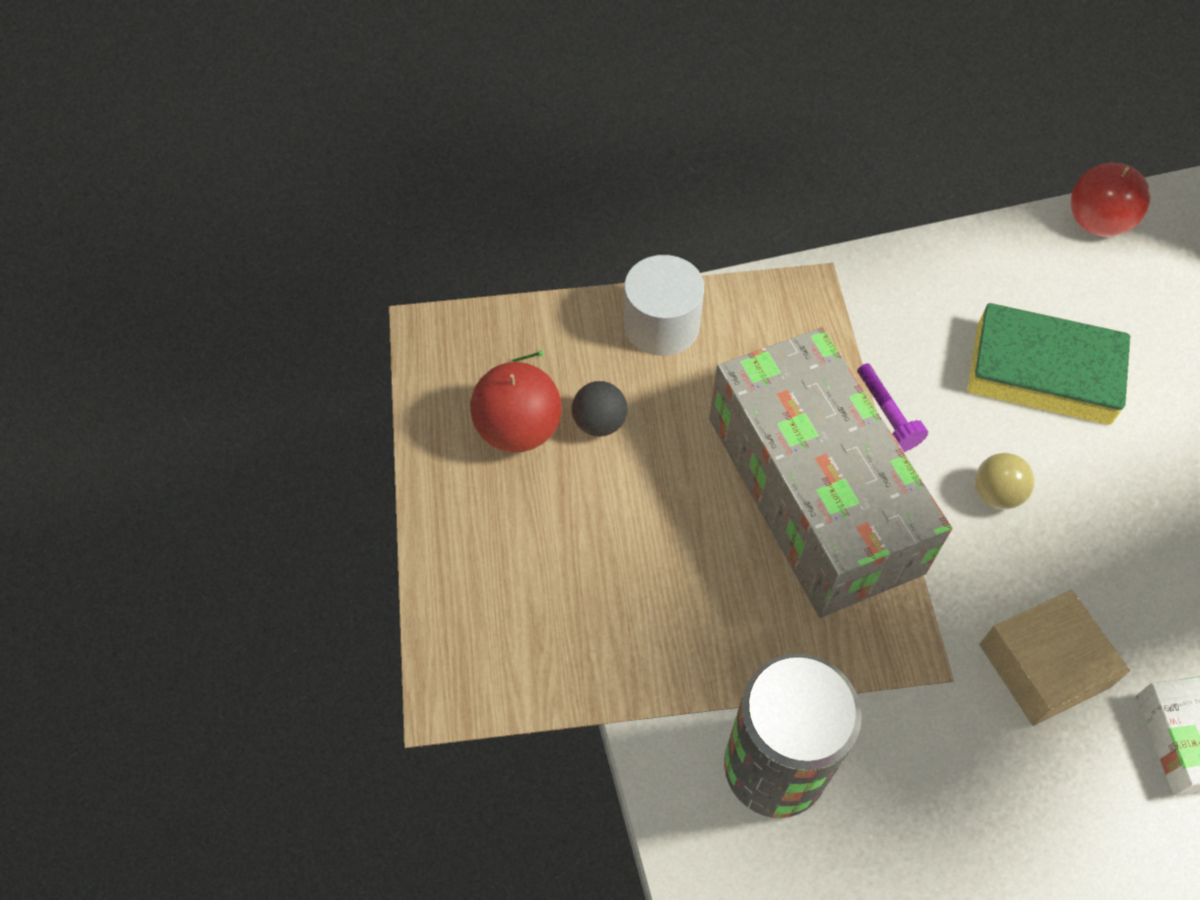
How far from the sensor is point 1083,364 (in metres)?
0.860

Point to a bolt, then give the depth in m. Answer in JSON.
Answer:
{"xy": [892, 411], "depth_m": 0.847}

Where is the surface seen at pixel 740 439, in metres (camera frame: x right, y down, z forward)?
(0.100, -0.007, 0.812)

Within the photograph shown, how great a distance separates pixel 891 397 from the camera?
858mm

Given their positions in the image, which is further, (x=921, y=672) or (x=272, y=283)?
(x=272, y=283)

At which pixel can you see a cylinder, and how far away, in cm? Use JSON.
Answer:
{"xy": [663, 305], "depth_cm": 86.0}

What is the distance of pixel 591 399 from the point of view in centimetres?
82.9

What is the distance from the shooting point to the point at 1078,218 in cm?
94.4

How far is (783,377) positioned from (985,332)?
18.9 centimetres

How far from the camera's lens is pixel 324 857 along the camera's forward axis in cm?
159.6

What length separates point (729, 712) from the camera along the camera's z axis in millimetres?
754

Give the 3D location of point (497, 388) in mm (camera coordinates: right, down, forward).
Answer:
(-73, -44, 811)

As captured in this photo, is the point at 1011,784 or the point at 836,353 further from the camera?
the point at 836,353

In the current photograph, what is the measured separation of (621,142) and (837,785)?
1.770m

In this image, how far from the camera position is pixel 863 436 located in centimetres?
77.3

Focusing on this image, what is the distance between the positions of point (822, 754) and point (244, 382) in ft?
5.233

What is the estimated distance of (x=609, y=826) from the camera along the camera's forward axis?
1.615 metres

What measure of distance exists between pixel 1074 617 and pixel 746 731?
10.36 inches

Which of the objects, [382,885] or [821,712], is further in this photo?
[382,885]
